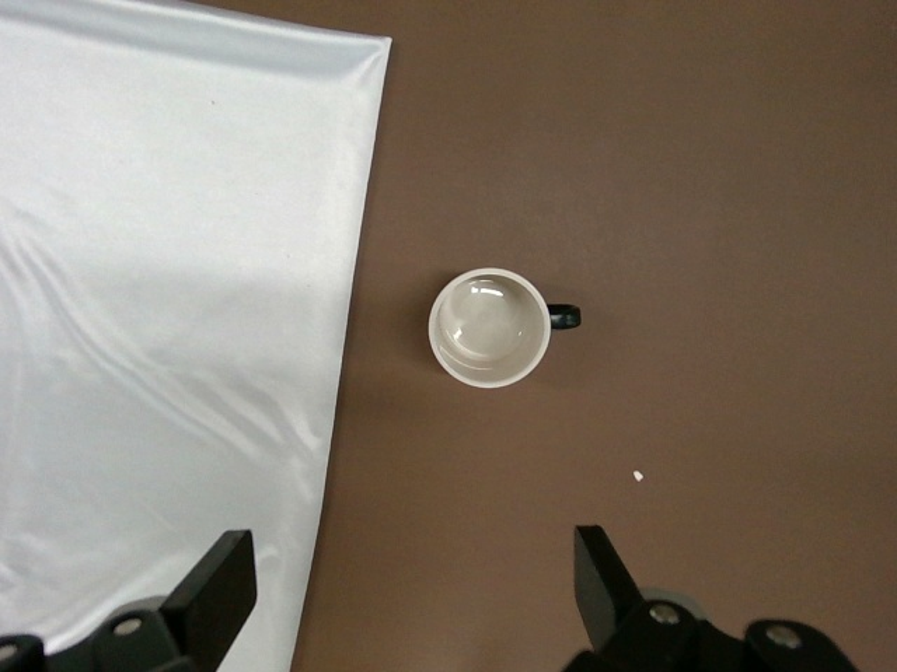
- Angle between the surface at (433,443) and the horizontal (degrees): 0°
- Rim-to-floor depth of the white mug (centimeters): 8.5 centimetres
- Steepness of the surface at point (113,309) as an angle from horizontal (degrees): 1°
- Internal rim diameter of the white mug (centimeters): 8.6 centimetres
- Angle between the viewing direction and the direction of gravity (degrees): 8°
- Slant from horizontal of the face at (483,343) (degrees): 3°
